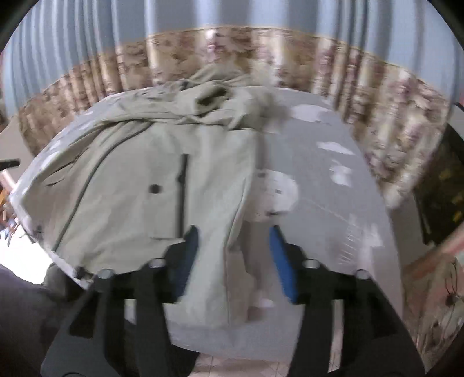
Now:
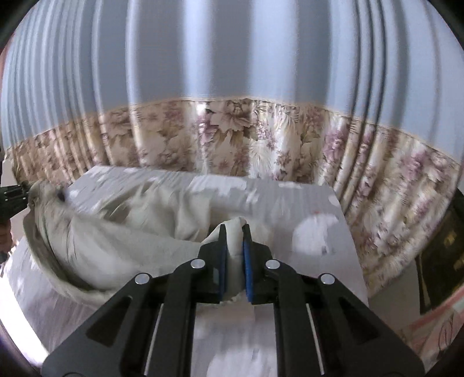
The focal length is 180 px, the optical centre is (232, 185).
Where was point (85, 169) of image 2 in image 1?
[97, 101]
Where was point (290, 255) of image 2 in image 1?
[288, 118]
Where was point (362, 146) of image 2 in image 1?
[351, 66]
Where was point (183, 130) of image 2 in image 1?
[193, 55]
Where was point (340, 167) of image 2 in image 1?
[331, 82]
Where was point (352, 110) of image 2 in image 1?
[338, 34]
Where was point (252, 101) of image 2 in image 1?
[253, 29]
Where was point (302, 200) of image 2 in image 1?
[298, 96]
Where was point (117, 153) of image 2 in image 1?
[131, 80]
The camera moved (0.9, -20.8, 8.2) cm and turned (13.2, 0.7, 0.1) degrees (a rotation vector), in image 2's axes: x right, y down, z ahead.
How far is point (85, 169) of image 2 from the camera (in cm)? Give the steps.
Match in image 1: (97, 101)
Lens distortion: too large to triangulate
Estimated depth ≈ 73.2 cm
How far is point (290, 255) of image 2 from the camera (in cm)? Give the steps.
Match in image 1: (288, 118)
Lens distortion: too large to triangulate
Estimated depth ≈ 33.5 cm
